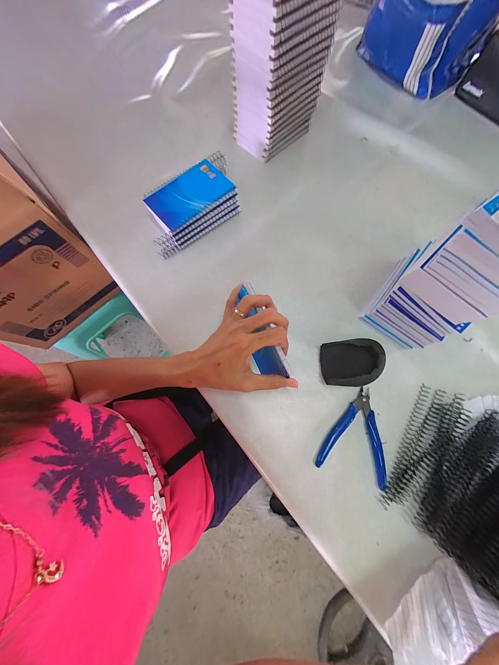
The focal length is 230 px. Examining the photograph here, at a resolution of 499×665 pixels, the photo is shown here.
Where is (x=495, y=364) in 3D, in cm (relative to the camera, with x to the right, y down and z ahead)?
(36.2, 4.6, 33.6)

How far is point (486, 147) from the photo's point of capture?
44.6 centimetres

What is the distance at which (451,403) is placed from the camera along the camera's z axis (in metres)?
0.315

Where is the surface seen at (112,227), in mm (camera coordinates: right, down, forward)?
(-241, -185, 401)

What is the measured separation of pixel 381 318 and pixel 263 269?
0.198m

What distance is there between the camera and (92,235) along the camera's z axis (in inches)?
15.57

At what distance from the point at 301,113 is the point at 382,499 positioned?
24.03 inches

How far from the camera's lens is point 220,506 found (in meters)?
0.433

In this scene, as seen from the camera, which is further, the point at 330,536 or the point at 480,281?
the point at 330,536

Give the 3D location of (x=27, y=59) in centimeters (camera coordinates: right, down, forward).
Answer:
(-59.6, -73.6, 61.4)

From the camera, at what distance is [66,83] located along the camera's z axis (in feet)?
2.081

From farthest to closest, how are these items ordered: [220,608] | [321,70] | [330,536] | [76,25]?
[220,608]
[76,25]
[321,70]
[330,536]

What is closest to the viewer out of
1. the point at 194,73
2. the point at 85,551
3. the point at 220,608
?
the point at 85,551

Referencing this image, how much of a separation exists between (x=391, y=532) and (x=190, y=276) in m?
0.453

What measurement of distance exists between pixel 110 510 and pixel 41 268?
17.78 inches

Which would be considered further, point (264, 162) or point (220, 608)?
point (220, 608)

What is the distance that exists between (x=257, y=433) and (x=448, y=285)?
28.5 centimetres

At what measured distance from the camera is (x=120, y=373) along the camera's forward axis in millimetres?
319

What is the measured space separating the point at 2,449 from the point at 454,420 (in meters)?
0.474

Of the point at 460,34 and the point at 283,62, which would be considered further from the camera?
the point at 460,34

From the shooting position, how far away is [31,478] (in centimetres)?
17.1

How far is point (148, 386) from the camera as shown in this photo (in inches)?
12.26

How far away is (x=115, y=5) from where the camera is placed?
53.0 centimetres
